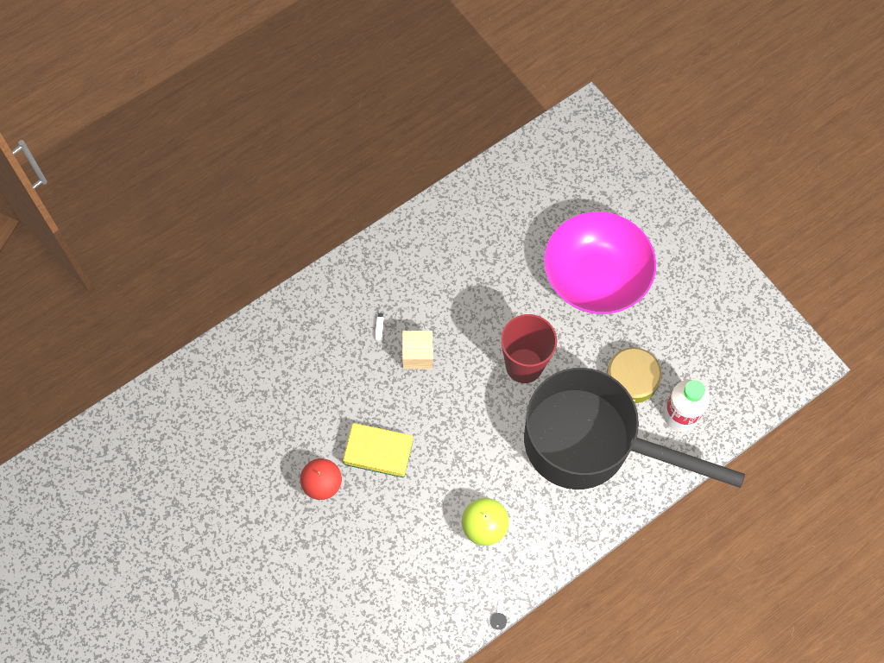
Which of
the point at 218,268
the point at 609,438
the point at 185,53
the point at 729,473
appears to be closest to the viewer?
the point at 729,473

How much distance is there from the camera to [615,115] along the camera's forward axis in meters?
2.30

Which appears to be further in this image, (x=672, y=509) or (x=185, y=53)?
(x=185, y=53)

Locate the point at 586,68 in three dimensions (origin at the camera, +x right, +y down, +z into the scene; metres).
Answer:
(0.357, -0.649, 3.262)

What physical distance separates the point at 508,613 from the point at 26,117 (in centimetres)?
189.6

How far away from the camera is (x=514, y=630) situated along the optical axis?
9.057ft

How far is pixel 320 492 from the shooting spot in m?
2.00

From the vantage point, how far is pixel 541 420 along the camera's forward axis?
2.09m

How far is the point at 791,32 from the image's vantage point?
130.08 inches

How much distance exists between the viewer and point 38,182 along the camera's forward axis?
261.7 cm

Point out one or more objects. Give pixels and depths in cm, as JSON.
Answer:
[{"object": "can", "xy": [636, 372], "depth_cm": 208.6}, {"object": "block", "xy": [417, 350], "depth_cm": 208.4}]

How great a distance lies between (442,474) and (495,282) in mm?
337

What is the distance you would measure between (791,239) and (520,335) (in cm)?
124.3

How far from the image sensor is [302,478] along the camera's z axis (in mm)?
2008

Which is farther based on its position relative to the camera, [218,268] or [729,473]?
[218,268]

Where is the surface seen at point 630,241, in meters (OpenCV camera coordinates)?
(0.311, -0.149, 2.180)

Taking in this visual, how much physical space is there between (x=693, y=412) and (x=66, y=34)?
203.0 cm

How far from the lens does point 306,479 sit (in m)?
2.00
